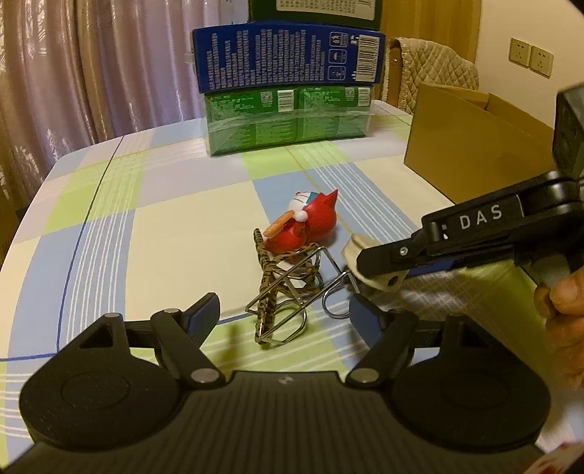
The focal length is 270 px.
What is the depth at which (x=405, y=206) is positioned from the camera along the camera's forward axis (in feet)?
0.98

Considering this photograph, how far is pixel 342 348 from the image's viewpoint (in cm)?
17.6

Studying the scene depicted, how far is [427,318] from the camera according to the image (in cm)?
19.0

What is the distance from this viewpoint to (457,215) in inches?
4.15

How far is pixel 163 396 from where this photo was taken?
0.162 ft

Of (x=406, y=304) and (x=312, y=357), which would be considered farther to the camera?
(x=406, y=304)

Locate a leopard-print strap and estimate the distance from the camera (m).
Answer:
(268, 270), 0.197 m

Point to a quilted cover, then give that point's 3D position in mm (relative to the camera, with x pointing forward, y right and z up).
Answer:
(434, 66), at (568, 412, 459)

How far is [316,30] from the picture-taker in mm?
292

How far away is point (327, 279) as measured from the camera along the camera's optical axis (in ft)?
0.73

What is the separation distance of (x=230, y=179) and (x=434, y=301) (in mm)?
267

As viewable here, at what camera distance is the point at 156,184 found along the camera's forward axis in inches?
12.82

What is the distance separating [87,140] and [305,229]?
1384mm

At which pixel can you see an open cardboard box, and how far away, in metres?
[475,146], 0.246 metres

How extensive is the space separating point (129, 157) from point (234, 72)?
230 millimetres

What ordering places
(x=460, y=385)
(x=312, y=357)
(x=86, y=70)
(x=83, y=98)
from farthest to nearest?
(x=83, y=98)
(x=86, y=70)
(x=312, y=357)
(x=460, y=385)

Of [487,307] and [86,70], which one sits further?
[86,70]

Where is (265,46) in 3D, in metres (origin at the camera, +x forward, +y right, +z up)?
(0.291, -0.027, 0.238)

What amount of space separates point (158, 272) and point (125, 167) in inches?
9.41

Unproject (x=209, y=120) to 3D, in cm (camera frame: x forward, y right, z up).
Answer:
(33.7, -10.4, 15.1)

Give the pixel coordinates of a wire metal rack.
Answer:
(292, 310)
